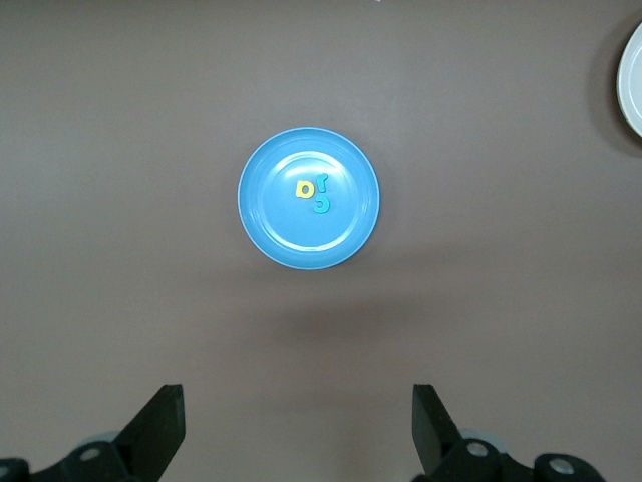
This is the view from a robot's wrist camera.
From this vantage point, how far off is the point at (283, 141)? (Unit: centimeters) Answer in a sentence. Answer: That's 54.3 cm.
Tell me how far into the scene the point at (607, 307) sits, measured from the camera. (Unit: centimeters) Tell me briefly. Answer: 56.8 cm from the camera.
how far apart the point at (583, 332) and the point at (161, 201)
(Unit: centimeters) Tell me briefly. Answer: ~66.2 cm
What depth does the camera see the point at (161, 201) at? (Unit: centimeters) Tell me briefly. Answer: Roughly 58.1 cm.
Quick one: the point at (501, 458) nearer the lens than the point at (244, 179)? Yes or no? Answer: yes
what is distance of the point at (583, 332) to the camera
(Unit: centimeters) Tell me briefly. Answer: Depth: 57.6 cm.
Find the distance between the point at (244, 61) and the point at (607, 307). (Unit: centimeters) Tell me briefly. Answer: About 63.5 cm, straight-line.
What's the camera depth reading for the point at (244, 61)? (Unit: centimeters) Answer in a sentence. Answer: That's 54.2 cm.
